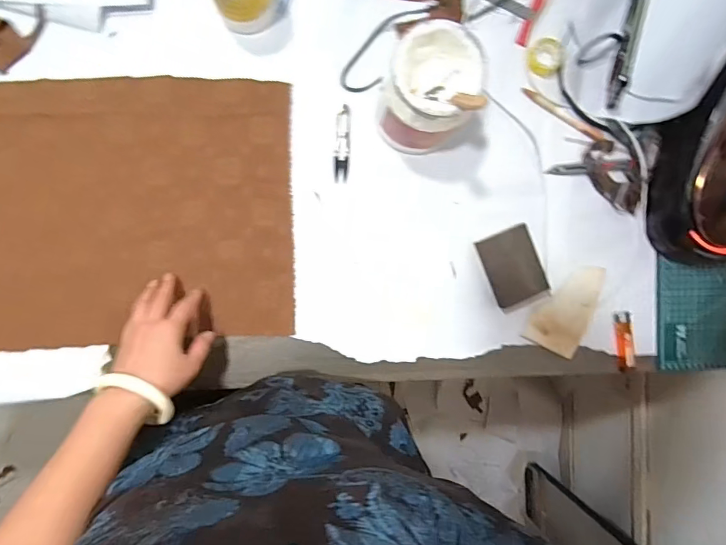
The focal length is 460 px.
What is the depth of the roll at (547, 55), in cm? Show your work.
Edge pixels: (544, 37), (544, 78)
Actual size: about 5.9 cm
Size in pixels = 78 - 37 = 41 px
Distance from the camera = focal length * actual size / size in pixels = 460 * 5.9 / 41 = 66.2 cm
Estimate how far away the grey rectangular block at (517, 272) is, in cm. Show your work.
Edge pixels: (498, 232), (527, 302)
Actual size: about 10.7 cm
Size in pixels = sqrt((527 - 498)^2 + (302 - 232)^2) = 76 px
Distance from the camera = focal length * actual size / size in pixels = 460 * 10.7 / 76 = 64.8 cm
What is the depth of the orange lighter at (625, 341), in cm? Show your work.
Edge pixels: (620, 311), (626, 371)
Actual size: about 8.8 cm
Size in pixels = sqrt((626 - 620)^2 + (371 - 311)^2) = 60 px
Distance from the camera = focal length * actual size / size in pixels = 460 * 8.8 / 60 = 67.5 cm
